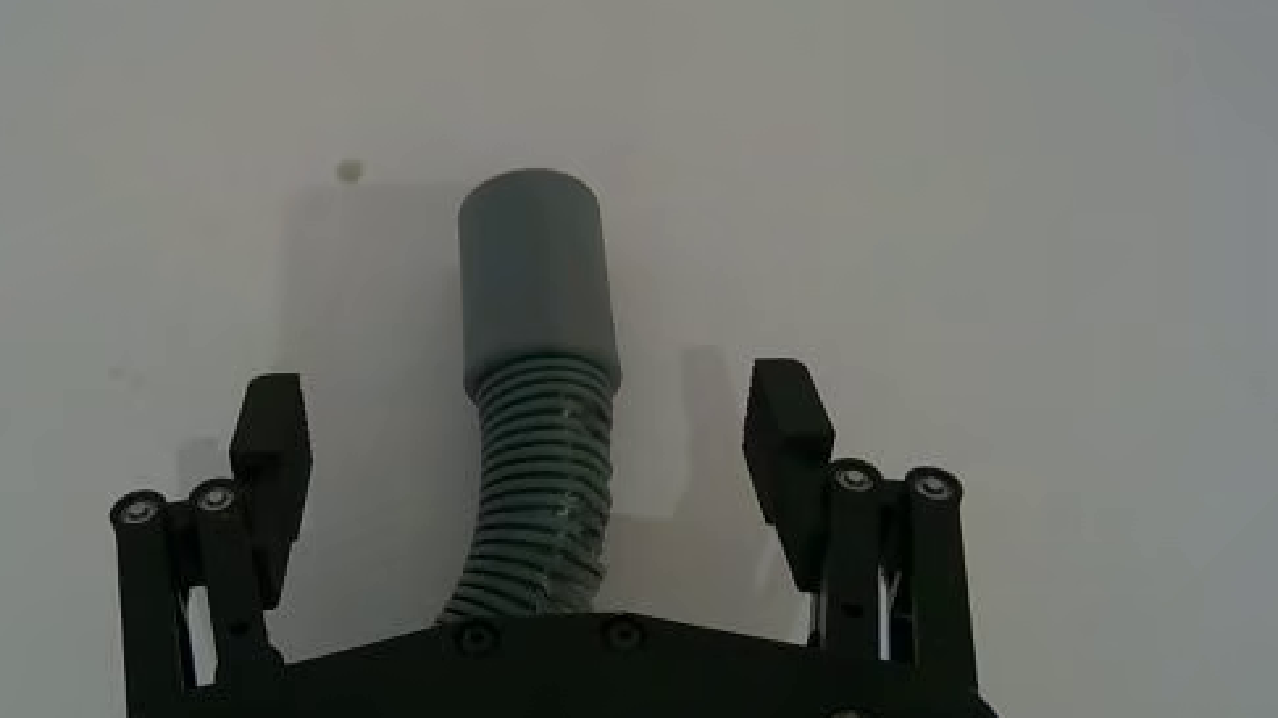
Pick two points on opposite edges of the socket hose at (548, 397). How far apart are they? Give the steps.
Real size: about 2.3 cm
Opposite edges: (472, 394), (612, 400)
Apparent size = sqrt((612 - 472)^2 + (400 - 394)^2) = 140 px
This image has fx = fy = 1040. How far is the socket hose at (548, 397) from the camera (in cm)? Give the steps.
Depth = focal length * real size / apparent size = 1040 * 2.3 / 140 = 17.1 cm
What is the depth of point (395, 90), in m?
0.253
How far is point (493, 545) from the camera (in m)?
0.155
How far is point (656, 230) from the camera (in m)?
0.231
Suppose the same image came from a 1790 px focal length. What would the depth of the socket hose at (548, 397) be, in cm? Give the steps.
Depth = focal length * real size / apparent size = 1790 * 2.3 / 140 = 29.4 cm
